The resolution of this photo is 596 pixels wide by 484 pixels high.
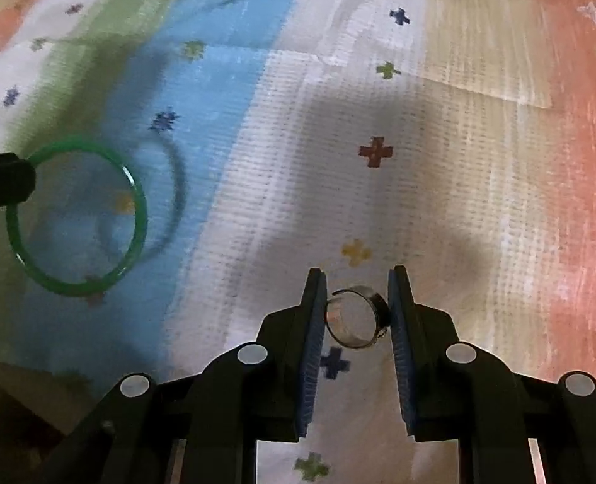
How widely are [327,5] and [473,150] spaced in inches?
6.15

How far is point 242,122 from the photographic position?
229 millimetres

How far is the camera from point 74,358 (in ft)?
0.65

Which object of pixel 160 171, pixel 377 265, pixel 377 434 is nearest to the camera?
pixel 377 434

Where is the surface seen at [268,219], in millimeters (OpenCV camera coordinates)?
(-16, -12, 208)

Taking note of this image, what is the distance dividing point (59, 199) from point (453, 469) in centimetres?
28.2

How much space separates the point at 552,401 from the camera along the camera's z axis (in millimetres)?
64

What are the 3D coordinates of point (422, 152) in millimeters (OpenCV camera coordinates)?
(70, -50, 207)

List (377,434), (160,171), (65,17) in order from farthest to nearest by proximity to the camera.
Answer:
(65,17) → (160,171) → (377,434)

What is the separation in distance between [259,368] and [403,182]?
15.2 cm

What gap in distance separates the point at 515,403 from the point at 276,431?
1.86 inches

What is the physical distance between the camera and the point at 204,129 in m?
0.23

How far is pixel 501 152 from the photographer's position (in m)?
0.20

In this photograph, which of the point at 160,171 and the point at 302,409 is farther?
the point at 160,171

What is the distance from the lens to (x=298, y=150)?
217 mm

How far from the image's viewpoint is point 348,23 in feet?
0.79

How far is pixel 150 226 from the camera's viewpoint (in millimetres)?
217

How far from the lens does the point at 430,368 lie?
0.256 feet

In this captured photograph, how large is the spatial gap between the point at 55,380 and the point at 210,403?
0.628 feet

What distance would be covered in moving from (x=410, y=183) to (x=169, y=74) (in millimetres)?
185

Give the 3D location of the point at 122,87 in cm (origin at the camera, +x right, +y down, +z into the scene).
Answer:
(-13.6, -10.8, 25.3)

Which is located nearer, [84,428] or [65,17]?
[84,428]

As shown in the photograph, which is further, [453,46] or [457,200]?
[453,46]
